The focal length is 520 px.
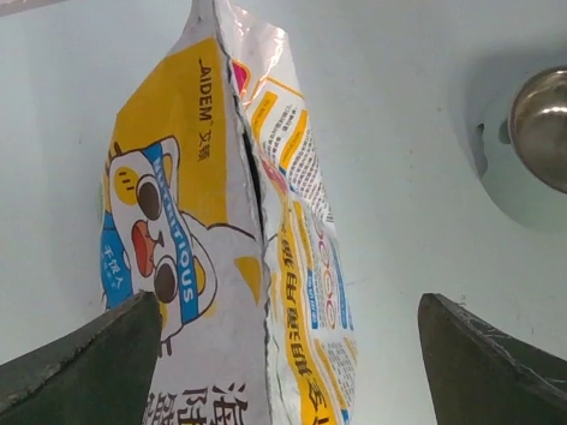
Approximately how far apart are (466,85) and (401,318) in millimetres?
254

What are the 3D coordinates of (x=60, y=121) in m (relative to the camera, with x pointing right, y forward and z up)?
(-0.226, 0.532, 0.092)

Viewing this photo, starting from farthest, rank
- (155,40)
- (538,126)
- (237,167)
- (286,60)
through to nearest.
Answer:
(155,40), (538,126), (286,60), (237,167)

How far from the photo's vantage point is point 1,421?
0.228ft

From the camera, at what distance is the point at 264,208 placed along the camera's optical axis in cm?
22.4

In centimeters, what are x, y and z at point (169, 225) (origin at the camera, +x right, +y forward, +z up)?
(-6.2, 28.5, -0.7)

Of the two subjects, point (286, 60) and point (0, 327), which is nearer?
point (286, 60)

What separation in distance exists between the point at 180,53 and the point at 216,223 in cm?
9.4

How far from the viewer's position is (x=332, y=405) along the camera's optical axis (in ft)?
0.80

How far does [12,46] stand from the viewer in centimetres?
56.4

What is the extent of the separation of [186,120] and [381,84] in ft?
1.06

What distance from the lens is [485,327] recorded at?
0.370 feet

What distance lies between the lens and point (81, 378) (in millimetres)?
95

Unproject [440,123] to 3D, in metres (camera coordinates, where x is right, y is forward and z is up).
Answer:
(0.159, 0.525, 0.090)

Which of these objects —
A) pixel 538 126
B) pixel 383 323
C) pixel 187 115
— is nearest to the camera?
pixel 187 115

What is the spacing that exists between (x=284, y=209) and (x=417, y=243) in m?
0.26

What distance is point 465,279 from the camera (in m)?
0.47

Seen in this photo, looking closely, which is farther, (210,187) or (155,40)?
(155,40)

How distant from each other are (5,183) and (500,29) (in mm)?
536

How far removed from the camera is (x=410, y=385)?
44.1 cm

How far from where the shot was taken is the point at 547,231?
1.590 feet

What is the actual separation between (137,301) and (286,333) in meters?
0.11

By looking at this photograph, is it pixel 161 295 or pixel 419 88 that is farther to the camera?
pixel 419 88
